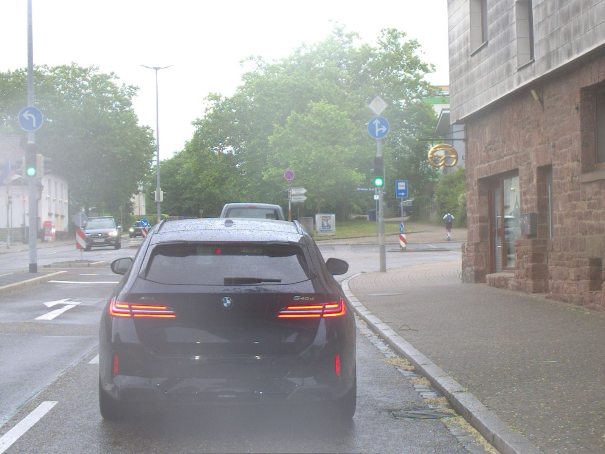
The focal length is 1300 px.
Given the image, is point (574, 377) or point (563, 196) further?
point (563, 196)

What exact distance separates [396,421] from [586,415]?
1390mm

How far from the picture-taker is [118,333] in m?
8.62

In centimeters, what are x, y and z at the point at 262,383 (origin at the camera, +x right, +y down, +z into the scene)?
(-27, 104, 862)

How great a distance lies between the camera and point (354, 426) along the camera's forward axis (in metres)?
8.60

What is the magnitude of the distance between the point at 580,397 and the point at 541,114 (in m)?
11.6

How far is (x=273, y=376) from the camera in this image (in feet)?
28.2

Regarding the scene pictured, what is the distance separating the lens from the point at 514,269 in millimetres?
24595

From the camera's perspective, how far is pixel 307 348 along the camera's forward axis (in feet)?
28.5

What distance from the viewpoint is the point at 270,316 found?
28.4ft

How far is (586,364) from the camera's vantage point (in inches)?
477

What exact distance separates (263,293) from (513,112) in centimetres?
1532

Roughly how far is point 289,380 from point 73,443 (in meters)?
1.50

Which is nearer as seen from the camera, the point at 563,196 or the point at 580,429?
the point at 580,429

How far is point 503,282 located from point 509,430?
1504 cm

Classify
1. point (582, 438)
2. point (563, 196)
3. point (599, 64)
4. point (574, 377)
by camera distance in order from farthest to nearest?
point (563, 196), point (599, 64), point (574, 377), point (582, 438)

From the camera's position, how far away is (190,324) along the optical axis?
864 centimetres

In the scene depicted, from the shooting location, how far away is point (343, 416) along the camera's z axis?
864 centimetres

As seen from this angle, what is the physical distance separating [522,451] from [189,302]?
2.36 m

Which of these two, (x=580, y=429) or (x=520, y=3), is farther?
(x=520, y=3)

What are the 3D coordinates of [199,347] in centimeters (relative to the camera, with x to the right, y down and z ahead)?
(-69, 79, 859)

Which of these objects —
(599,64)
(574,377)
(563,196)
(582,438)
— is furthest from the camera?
(563,196)

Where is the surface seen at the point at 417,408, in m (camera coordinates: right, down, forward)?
(0.93, 1.46, 10.55)
